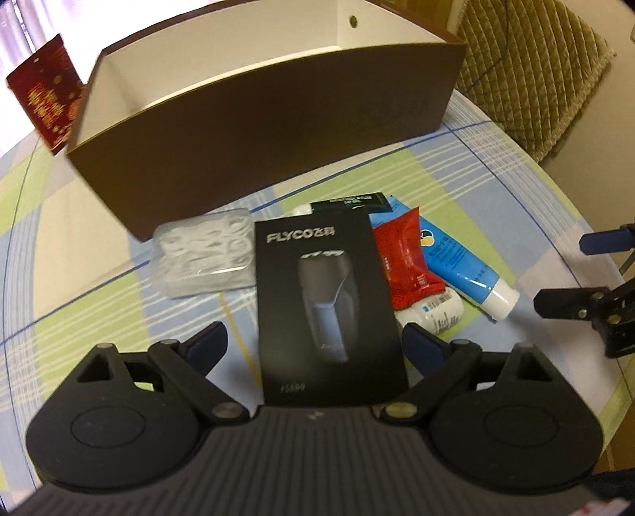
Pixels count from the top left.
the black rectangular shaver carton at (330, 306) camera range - 16.7 cm
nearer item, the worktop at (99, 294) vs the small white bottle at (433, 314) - the small white bottle
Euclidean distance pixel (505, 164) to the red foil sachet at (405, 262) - 21.7 cm
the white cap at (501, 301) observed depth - 18.3 cm
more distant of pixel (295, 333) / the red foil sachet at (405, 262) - the red foil sachet at (405, 262)
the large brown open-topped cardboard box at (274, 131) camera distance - 21.1 cm
